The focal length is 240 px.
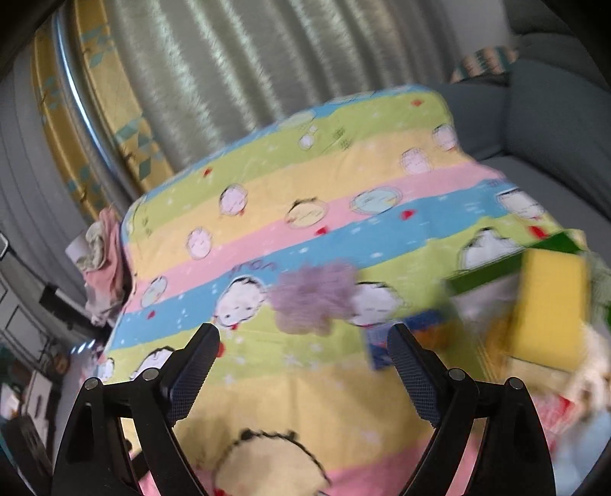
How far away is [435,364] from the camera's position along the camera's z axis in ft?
0.24

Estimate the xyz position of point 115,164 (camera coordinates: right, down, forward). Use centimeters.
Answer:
(-82.4, -42.6, 72.1)

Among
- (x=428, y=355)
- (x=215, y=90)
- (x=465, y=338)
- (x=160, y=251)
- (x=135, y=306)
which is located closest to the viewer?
(x=428, y=355)

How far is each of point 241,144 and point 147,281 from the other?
45.7 centimetres

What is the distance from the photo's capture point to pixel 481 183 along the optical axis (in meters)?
0.36

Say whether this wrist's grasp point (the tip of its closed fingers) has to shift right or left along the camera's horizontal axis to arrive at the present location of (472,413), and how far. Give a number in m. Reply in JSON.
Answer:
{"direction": "right", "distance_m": 0.051}

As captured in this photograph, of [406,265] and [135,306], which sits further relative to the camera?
[135,306]

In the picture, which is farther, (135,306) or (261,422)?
(135,306)

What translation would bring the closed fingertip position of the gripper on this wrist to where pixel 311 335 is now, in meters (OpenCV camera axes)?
(0.009, 0.053, 0.147)

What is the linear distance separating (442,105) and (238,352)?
71.3 centimetres

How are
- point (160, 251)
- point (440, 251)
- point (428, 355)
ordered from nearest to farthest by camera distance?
point (428, 355), point (440, 251), point (160, 251)

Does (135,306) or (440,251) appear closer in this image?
(440,251)

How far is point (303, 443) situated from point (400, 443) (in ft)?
0.30

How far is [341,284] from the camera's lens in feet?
0.89

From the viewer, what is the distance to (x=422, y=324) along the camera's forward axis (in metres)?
0.18

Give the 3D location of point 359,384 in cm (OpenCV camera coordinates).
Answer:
(5.7, 12.4, 20.9)

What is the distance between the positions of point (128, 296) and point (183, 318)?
1.195 ft

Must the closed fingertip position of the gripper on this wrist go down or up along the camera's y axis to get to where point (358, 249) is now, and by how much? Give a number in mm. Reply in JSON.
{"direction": "up", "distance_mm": 55}

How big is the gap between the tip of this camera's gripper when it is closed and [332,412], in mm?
134

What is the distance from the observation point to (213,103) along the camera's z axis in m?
0.71

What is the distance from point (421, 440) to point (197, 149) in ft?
3.39

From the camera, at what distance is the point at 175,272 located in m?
0.54

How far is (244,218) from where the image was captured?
0.54 m

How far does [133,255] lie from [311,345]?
0.60 meters

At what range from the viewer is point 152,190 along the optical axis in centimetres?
62.4

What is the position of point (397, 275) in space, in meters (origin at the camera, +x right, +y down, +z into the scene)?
(0.125, 0.019, 0.294)

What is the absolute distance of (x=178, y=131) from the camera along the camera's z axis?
0.73 metres
